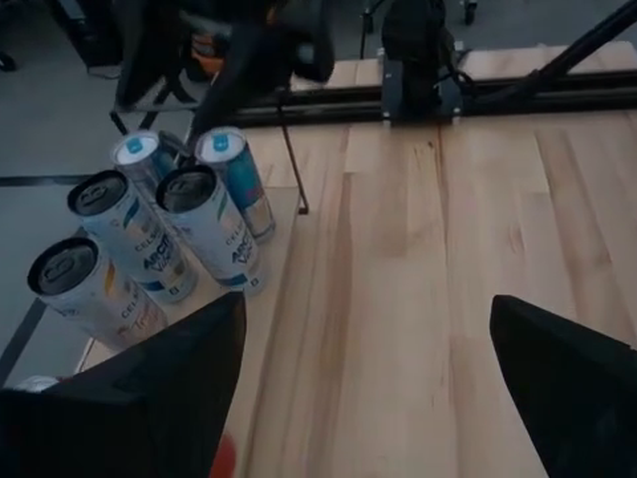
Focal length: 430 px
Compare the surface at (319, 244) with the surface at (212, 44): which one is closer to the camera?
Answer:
The surface at (212, 44)
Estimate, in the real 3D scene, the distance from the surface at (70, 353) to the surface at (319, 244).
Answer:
135.1 cm
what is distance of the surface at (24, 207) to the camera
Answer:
213.4 cm
